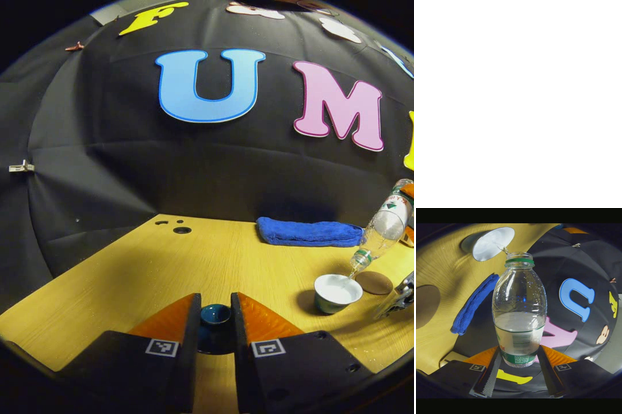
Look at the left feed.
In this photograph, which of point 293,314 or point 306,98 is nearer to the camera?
point 293,314

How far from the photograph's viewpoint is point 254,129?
17.92 inches

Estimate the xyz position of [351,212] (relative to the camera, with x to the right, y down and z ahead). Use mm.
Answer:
(512, 20, 501)

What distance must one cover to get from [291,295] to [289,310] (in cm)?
4.1

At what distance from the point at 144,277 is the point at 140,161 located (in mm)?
420

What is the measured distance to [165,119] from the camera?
0.468 m

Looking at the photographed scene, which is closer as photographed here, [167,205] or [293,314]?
[293,314]

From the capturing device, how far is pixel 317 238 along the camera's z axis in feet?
1.449

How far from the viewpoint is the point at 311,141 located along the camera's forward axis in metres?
0.434

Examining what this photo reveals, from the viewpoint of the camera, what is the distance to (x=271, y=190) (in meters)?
0.537

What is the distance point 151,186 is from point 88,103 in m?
0.431

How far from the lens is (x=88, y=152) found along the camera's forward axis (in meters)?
0.521

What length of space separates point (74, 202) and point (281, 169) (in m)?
0.727

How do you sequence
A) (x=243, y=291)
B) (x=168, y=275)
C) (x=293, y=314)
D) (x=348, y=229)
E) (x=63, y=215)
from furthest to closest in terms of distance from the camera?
(x=63, y=215), (x=348, y=229), (x=168, y=275), (x=243, y=291), (x=293, y=314)

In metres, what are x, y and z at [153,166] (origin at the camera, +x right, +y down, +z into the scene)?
(-0.173, -0.149, 0.560)

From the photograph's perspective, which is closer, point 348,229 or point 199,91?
point 199,91

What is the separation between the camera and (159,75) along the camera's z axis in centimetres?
39.6

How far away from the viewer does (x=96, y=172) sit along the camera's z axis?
1.827 feet

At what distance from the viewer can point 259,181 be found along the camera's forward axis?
0.530 metres

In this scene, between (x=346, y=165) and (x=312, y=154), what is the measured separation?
13.2 cm

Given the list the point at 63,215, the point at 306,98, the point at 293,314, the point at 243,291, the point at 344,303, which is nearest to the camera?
the point at 344,303

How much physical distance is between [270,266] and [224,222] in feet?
1.008

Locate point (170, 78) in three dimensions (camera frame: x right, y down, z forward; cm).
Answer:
(-11.1, -42.2, 39.7)
